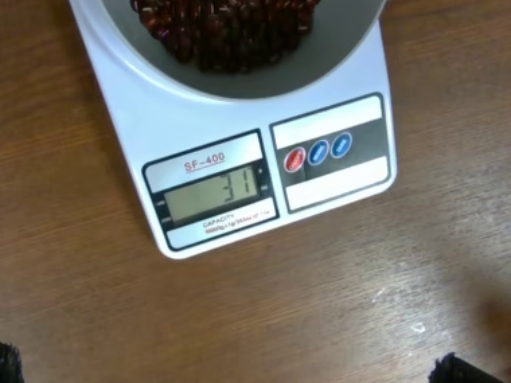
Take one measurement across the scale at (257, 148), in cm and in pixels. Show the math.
True size ~ 15.5 cm
Edges: (113, 119), (390, 111)
Size in pixels = sqrt((390 - 113)**2 + (119 - 111)**2) = 277 px
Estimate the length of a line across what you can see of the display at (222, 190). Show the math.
True size ~ 5.0 cm
Edges: (169, 207), (252, 181)
Size in pixels = sqrt((252 - 169)**2 + (207 - 181)**2) = 87 px
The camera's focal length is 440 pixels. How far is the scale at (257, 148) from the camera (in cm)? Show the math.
Depth = focal length * true size / size in pixels = 440 * 15.5 / 277 = 24.6 cm
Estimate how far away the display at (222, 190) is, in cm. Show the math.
Depth = focal length * true size / size in pixels = 440 * 5.0 / 87 = 25.3 cm
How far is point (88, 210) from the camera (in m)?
0.257
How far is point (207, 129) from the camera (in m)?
0.235
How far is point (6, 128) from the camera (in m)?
0.238
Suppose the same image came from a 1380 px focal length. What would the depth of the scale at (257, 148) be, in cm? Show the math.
Depth = focal length * true size / size in pixels = 1380 * 15.5 / 277 = 77.2 cm
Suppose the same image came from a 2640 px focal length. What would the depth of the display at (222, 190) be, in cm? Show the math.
Depth = focal length * true size / size in pixels = 2640 * 5.0 / 87 = 151.7 cm
